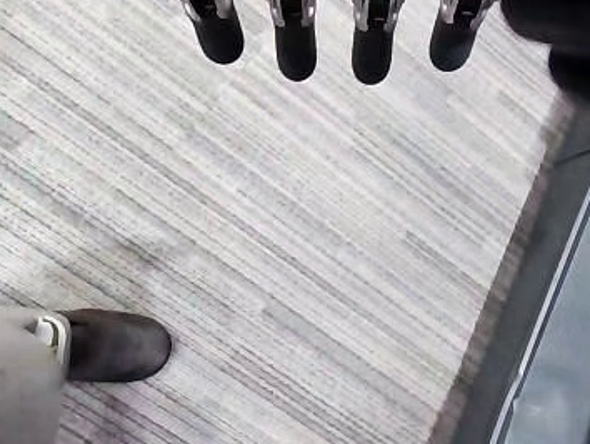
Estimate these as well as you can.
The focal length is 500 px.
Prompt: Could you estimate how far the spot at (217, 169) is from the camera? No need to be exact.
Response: 62 cm

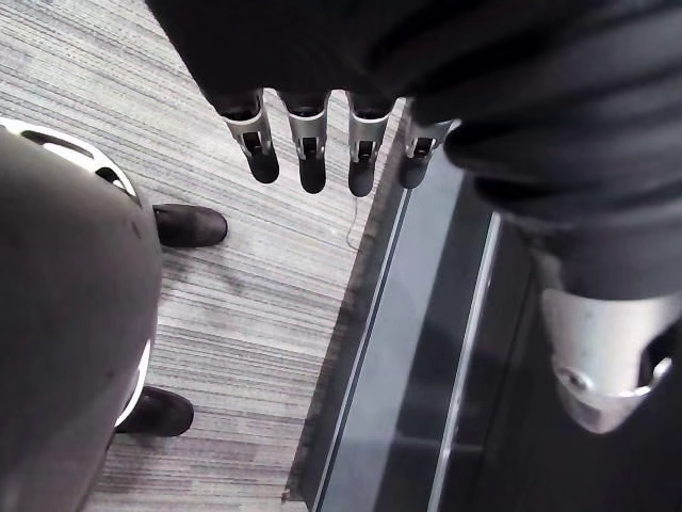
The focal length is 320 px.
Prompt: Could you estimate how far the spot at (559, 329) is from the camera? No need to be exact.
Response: 9 cm

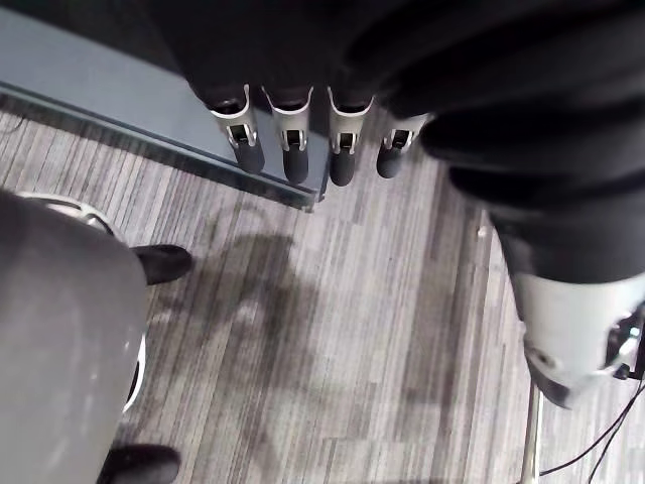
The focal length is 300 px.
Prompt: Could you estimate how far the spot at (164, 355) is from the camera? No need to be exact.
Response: 55 cm

